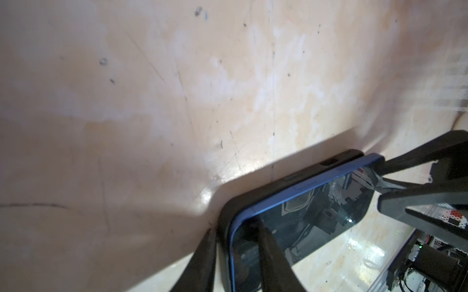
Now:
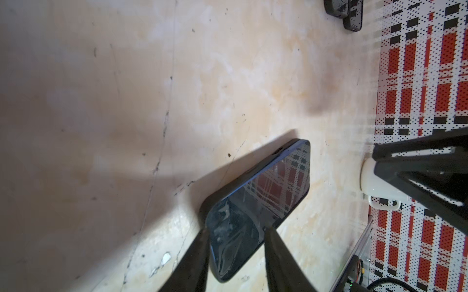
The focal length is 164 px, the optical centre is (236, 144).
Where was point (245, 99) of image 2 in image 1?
[335, 117]
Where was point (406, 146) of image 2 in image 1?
moved
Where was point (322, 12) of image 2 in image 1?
out of view
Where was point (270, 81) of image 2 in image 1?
[360, 83]
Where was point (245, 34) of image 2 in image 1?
[337, 43]
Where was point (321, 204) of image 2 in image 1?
hidden
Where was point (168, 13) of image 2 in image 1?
[267, 71]
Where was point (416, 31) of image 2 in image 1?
out of view
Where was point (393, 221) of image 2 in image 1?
out of view
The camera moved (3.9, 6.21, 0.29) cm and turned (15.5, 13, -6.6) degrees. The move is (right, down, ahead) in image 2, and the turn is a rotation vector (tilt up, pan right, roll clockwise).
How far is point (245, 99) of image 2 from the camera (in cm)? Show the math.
Same point in image 1: (335, 117)
Lens distortion: small
Corrected for the turn = (335, 117) rotated by (-15.5, -13, 6.6) degrees = (289, 171)
Parallax in y = 171 − 99 = 72 px
Pixels from centre = 171 − 144 = 27 px
Depth = (focal length × move down − pixels from centre × move ahead) / parallax = (164 × 6.21 − 27 × 0.29) / 72 = (1018.44 − 7.83) / 72 = 1010.61 / 72 = 14.0 cm
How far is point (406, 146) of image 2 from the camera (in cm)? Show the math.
Same point in image 1: it moved, so can't triangulate
Depth ≈ 15.8 cm
